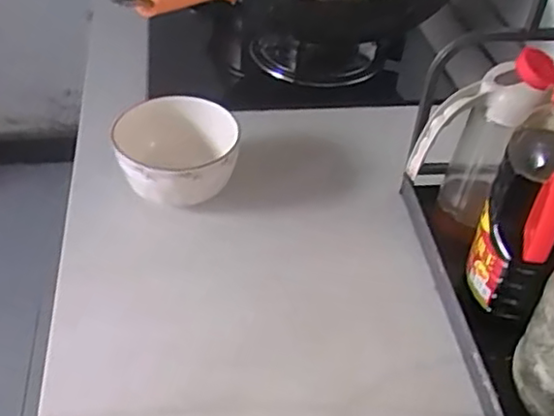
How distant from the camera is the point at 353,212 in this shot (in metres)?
0.736

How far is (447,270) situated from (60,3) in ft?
4.349

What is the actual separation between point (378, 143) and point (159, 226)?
0.303 meters

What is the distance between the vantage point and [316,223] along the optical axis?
0.727 metres

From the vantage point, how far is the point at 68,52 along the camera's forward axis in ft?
5.622

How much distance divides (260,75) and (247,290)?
423mm

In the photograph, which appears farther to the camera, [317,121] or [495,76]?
[317,121]

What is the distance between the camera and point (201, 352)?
0.615m

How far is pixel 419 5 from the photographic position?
2.549 ft

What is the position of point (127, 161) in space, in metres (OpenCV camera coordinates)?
(-0.150, -0.047, 0.674)

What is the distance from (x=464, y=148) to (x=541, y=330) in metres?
0.248

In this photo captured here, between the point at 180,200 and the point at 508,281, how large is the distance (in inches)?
12.96

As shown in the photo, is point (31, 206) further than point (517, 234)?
Yes

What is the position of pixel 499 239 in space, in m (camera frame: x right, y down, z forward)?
(0.189, 0.026, 0.581)

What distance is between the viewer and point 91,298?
0.655 m

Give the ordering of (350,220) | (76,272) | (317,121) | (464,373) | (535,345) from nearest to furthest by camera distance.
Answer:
(535,345), (464,373), (76,272), (350,220), (317,121)

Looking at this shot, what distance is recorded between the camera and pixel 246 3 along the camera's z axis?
77.4 cm

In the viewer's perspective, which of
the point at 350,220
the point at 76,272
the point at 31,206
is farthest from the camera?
the point at 31,206

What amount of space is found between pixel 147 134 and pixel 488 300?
39.9cm

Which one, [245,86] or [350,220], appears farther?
[245,86]

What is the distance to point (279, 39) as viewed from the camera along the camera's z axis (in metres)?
0.885

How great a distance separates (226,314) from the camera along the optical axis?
64.5 cm

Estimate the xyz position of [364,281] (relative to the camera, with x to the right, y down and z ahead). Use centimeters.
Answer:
(8.6, 7.2, 66.3)
